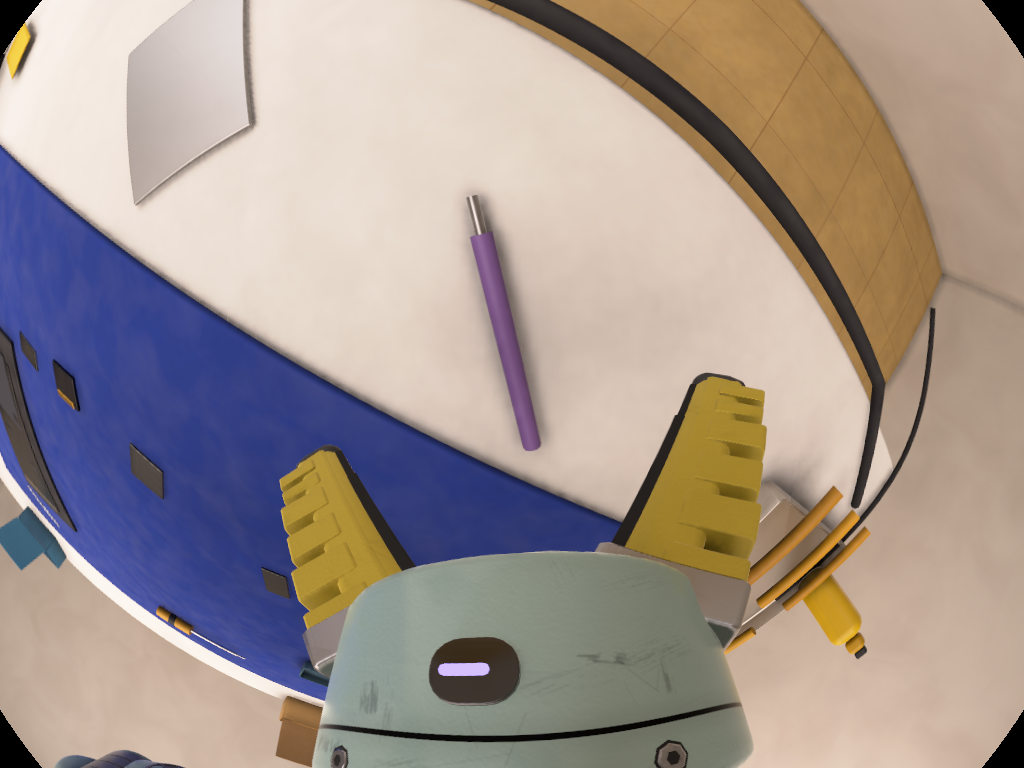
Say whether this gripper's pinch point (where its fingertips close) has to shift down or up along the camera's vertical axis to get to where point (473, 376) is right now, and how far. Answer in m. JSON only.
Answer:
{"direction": "up", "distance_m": 0.026}

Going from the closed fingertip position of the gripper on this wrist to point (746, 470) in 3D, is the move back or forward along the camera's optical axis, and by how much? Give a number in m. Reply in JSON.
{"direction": "back", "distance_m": 0.052}

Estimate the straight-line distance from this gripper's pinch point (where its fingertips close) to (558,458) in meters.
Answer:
0.13

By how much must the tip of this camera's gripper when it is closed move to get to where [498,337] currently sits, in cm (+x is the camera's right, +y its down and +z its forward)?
(-0.9, -4.6, 7.5)

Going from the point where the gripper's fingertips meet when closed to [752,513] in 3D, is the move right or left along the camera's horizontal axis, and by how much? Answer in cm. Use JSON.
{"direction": "right", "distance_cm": 4.3}

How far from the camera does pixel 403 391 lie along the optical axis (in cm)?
21.4

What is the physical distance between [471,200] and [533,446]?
5.70 inches

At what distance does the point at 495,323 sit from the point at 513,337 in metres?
0.01

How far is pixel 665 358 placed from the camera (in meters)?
0.21

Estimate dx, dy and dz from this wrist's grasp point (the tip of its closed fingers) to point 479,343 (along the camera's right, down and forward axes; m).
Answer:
(-0.020, -0.044, 0.087)

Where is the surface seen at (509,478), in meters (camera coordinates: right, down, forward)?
(-0.002, 0.063, 0.239)

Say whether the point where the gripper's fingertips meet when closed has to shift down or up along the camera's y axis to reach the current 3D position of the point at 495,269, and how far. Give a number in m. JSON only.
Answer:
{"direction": "up", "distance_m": 0.078}

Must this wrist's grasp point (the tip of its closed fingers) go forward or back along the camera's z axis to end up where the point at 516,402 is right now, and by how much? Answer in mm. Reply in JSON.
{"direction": "forward", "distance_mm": 92}

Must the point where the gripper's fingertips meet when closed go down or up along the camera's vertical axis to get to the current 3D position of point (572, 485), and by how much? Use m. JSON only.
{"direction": "down", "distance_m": 0.051}

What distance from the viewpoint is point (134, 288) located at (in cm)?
15.6

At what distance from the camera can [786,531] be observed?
31.6 cm

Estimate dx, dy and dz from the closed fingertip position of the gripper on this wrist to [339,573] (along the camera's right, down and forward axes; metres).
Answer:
(-0.037, 0.017, -0.054)

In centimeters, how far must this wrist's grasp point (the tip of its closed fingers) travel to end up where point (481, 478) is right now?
12.8

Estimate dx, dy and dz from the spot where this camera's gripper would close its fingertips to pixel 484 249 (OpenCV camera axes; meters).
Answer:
(-0.015, -0.087, 0.053)
